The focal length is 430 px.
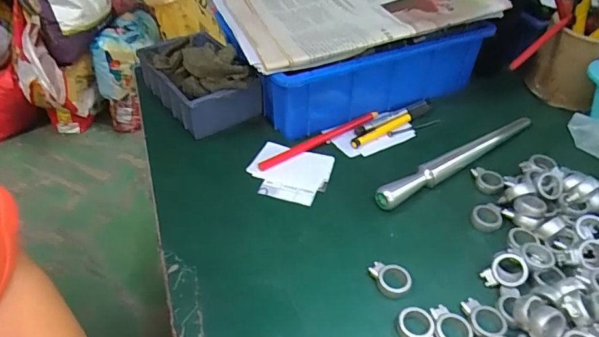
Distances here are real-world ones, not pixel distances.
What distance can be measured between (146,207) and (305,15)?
1.19 m

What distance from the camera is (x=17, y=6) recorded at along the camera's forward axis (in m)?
1.72

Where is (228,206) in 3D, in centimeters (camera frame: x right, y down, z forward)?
(-6.8, 3.6, 41.1)

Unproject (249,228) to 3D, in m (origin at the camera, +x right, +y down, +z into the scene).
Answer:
(-0.045, 0.054, 0.394)

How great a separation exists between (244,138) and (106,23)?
1.70m

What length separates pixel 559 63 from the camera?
0.51m

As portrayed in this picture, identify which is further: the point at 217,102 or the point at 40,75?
the point at 40,75

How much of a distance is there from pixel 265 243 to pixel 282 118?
0.17 m

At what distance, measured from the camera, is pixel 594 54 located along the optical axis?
1.583 feet

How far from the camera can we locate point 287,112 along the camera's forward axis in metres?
0.48

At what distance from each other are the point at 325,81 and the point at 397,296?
226 mm

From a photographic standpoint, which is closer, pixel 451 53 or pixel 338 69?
pixel 338 69

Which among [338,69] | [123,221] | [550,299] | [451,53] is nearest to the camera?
[550,299]

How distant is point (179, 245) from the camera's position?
374mm

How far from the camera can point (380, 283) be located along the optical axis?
345mm

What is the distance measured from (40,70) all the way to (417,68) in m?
1.53

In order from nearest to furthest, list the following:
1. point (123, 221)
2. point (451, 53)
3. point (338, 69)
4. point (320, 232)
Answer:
point (320, 232), point (338, 69), point (451, 53), point (123, 221)

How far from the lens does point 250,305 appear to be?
33.9cm

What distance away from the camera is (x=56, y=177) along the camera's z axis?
162.0 cm

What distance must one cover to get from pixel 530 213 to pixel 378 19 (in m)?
0.25

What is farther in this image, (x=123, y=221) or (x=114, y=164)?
(x=114, y=164)

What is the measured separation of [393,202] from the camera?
0.40 metres

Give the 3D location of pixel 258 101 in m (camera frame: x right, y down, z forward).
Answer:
(-0.047, -0.076, 0.493)
